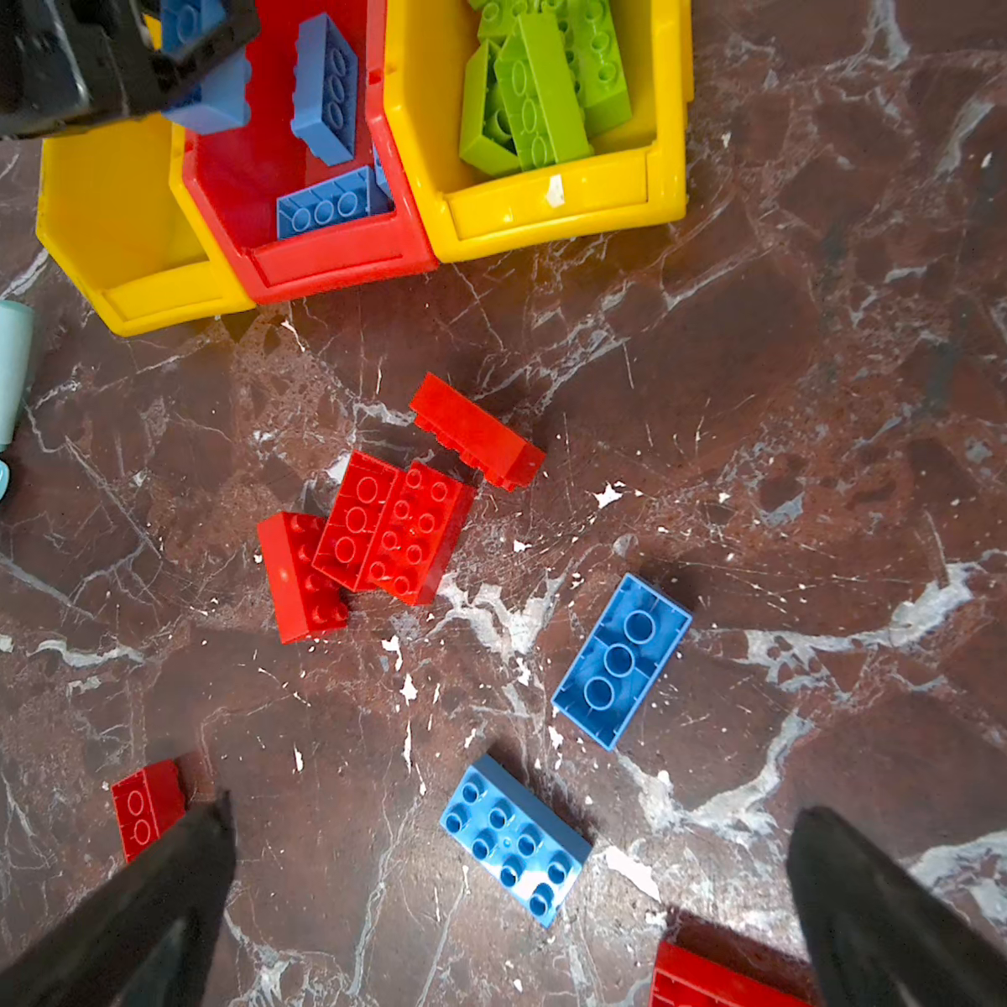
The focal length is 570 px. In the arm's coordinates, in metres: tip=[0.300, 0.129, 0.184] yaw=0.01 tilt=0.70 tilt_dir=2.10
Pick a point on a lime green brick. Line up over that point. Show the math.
Lime green brick: pixel (482, 152)
Spot straight below the gripper: (649, 686)
Error right in the image ≈ -0.073 m
Error up in the image ≈ 0.237 m
Image right, in the arm's axes = (cos(yaw), sin(yaw)) = (cos(0.01), sin(0.01)) = (1.000, 0.010)
Image up, in the arm's axes = (-sin(yaw), cos(yaw)) = (-0.010, 1.000)
Move = error right · image right + error up · image up = -0.073 · (1.000, 0.010) + 0.237 · (-0.010, 1.000) = (-0.075, 0.236) m
Goal = tip + move = (0.300, 0.129) + (-0.075, 0.236) = (0.225, 0.365) m
Distance to move = √((-0.075)² + 0.236²) = 0.248 m
Lined up to begin with (within 0.02 m)? 0.248 ≥ 0.02, so no
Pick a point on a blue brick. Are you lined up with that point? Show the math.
Blue brick: pixel (627, 652)
Spot straight below the gripper: (649, 686)
Error right in the image ≈ -0.010 m
Error up in the image ≈ 0.011 m
Image right, in the arm's axes = (cos(yaw), sin(yaw)) = (cos(0.01), sin(0.01)) = (1.000, 0.010)
Image up, in the arm's axes = (-sin(yaw), cos(yaw)) = (-0.010, 1.000)
Move = error right · image right + error up · image up = -0.010 · (1.000, 0.010) + 0.011 · (-0.010, 1.000) = (-0.010, 0.011) m
Goal = tip + move = (0.300, 0.129) + (-0.010, 0.011) = (0.290, 0.140) m
Distance to move = √((-0.010)² + 0.011²) = 0.015 m
Lined up (within 0.02 m)? 0.015 < 0.02, so yes
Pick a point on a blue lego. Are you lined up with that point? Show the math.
Blue lego: pixel (498, 820)
Spot straight below the gripper: (649, 686)
Error right in the image ≈ -0.069 m
Error up in the image ≈ -0.060 m
Image right, in the arm's axes = (cos(yaw), sin(yaw)) = (cos(0.01), sin(0.01)) = (1.000, 0.010)
Image up, in the arm's axes = (-sin(yaw), cos(yaw)) = (-0.010, 1.000)
Move = error right · image right + error up · image up = -0.069 · (1.000, 0.010) + (-0.060) · (-0.010, 1.000) = (-0.068, -0.061) m
Goal = tip + move = (0.300, 0.129) + (-0.068, -0.061) = (0.232, 0.068) m
Distance to move = √((-0.068)² + (-0.061)²) = 0.091 m
Lined up (within 0.02 m)? 0.091 ≥ 0.02, so no
